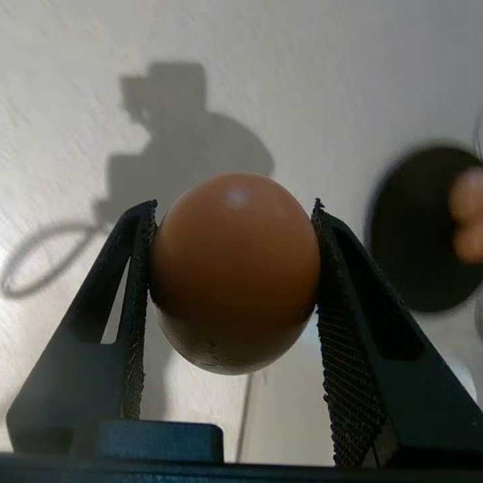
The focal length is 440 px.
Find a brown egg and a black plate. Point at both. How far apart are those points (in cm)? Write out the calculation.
Brown egg: at (479, 233), depth ≈ 44.8 cm
Black plate: at (435, 280), depth ≈ 47.7 cm
Gap in the image plane ≈ 6.0 cm
Depth gap = 47.7 - 44.8 = 2.9 cm
Straight-line distance = sqrt(gap in the image plane^2 + depth gap^2) = sqrt(6.0^2 + 2.9^2) = 6.7 cm
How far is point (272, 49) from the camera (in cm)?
41.1
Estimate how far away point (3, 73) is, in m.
0.341
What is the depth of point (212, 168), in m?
0.404
